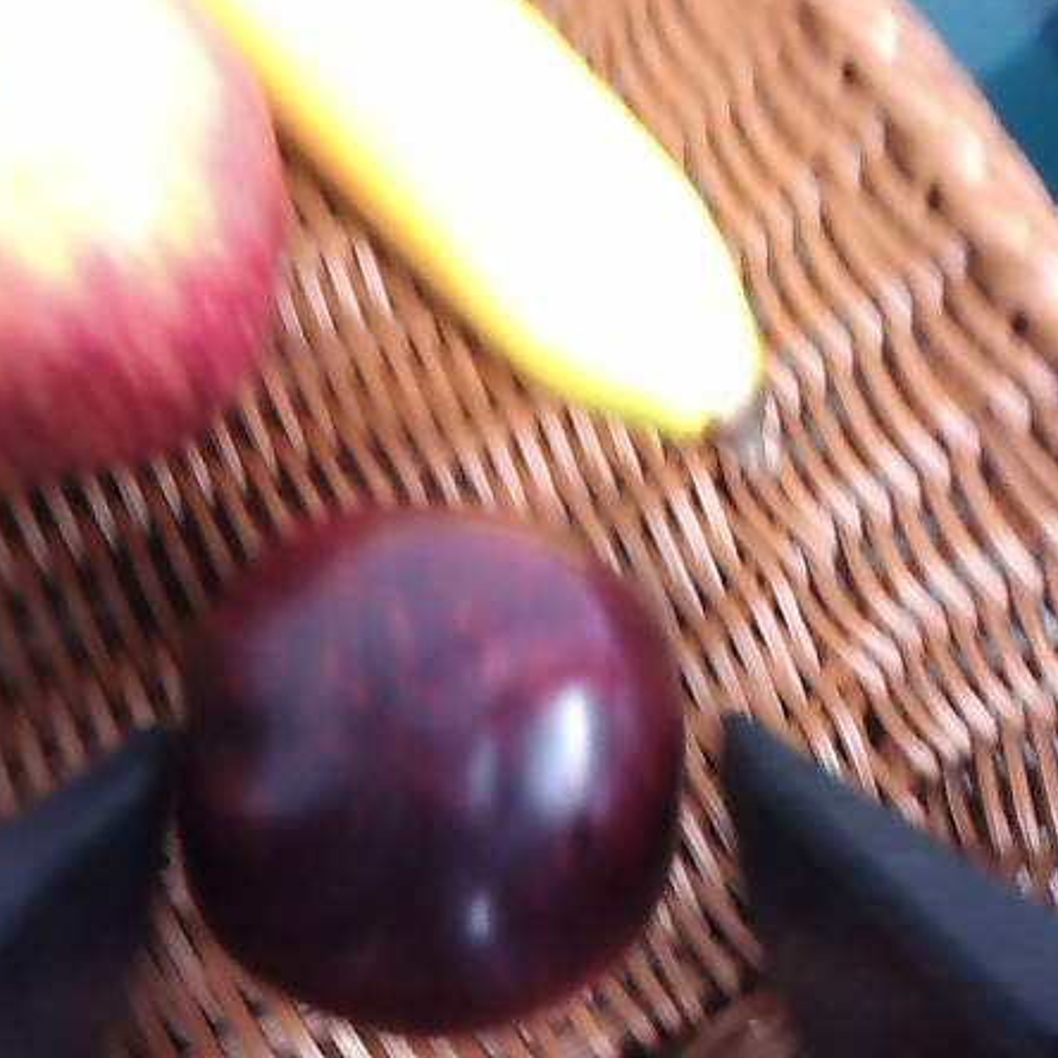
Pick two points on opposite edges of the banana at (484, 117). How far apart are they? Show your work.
True size ≈ 4.0 cm
Edges: (369, 226), (566, 42)
Size in pixels = √((566 − 369)² + (226 − 42)²) = 270 px
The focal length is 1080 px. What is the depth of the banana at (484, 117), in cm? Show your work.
Depth = focal length × true size ÷ size in pixels = 1080 × 4.0 ÷ 270 = 16.0 cm
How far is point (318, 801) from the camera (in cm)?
10.0
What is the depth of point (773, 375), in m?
0.166
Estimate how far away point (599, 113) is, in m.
0.153
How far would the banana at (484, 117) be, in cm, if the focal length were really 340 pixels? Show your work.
Depth = focal length × true size ÷ size in pixels = 340 × 4.0 ÷ 270 = 5.0 cm
